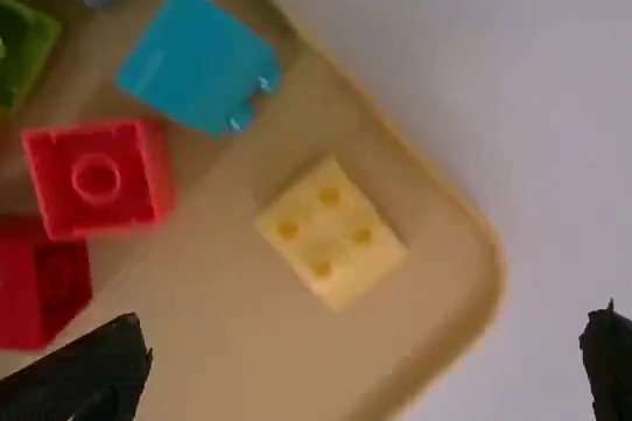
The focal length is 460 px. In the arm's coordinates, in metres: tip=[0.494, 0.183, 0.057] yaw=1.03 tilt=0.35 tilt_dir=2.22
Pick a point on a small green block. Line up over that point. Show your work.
Small green block: at (15, 64)
Spot straight below the gripper: (343, 256)
Gap right in the picture ≈ -0.096 m
Gap up in the picture ≈ 0.063 m
Picture right, in the arm's axes = (cos(yaw), sin(yaw)) = (cos(1.03), sin(1.03)) = (0.515, 0.857)
Picture up, in the arm's axes = (-sin(yaw), cos(yaw)) = (-0.857, 0.515)
Move = gap right × picture right + gap up × picture up = -0.096 × (0.515, 0.857) + 0.063 × (-0.857, 0.515) = (-0.103, -0.050) m
New position = tip + move = (0.494, 0.183) + (-0.103, -0.050) = (0.391, 0.133) m
Length of the move = √((-0.103)² + (-0.050)²) = 0.114 m
Lined up to begin with (within 0.02 m)? 0.114 ≥ 0.02, so no
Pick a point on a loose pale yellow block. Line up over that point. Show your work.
Loose pale yellow block: at (331, 233)
Spot straight below the gripper: (343, 256)
Gap right in the picture ≈ -0.004 m
Gap up in the picture ≈ 0.008 m
Picture right, in the arm's axes = (cos(yaw), sin(yaw)) = (cos(1.03), sin(1.03)) = (0.515, 0.857)
Picture up, in the arm's axes = (-sin(yaw), cos(yaw)) = (-0.857, 0.515)
Move = gap right × picture right + gap up × picture up = -0.004 × (0.515, 0.857) + 0.008 × (-0.857, 0.515) = (-0.009, 0.001) m
New position = tip + move = (0.494, 0.183) + (-0.009, 0.001) = (0.485, 0.184) m
Length of the move = √((-0.009)² + 0.001²) = 0.009 m
Lined up to begin with (within 0.02 m)? 0.009 < 0.02, so yes
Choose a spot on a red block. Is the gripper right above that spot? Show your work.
Red block: at (97, 181)
Spot straight below the gripper: (343, 256)
Gap right in the picture ≈ -0.073 m
Gap up in the picture ≈ 0.028 m
Picture right, in the arm's axes = (cos(yaw), sin(yaw)) = (cos(1.03), sin(1.03)) = (0.515, 0.857)
Picture up, in the arm's axes = (-sin(yaw), cos(yaw)) = (-0.857, 0.515)
Move = gap right × picture right + gap up × picture up = -0.073 × (0.515, 0.857) + 0.028 × (-0.857, 0.515) = (-0.062, -0.048) m
New position = tip + move = (0.494, 0.183) + (-0.062, -0.048) = (0.432, 0.135) m
Length of the move = √((-0.062)² + (-0.048)²) = 0.078 m
Lined up (within 0.02 m)? 0.078 ≥ 0.02, so no
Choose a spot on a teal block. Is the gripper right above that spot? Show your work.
Teal block: at (197, 60)
Spot straight below the gripper: (343, 256)
Gap right in the picture ≈ -0.041 m
Gap up in the picture ≈ 0.062 m
Picture right, in the arm's axes = (cos(yaw), sin(yaw)) = (cos(1.03), sin(1.03)) = (0.515, 0.857)
Picture up, in the arm's axes = (-sin(yaw), cos(yaw)) = (-0.857, 0.515)
Move = gap right × picture right + gap up × picture up = -0.041 × (0.515, 0.857) + 0.062 × (-0.857, 0.515) = (-0.074, -0.003) m
New position = tip + move = (0.494, 0.183) + (-0.074, -0.003) = (0.420, 0.180) m
Length of the move = √((-0.074)² + (-0.003)²) = 0.074 m
Lined up (within 0.02 m)? 0.074 ≥ 0.02, so no
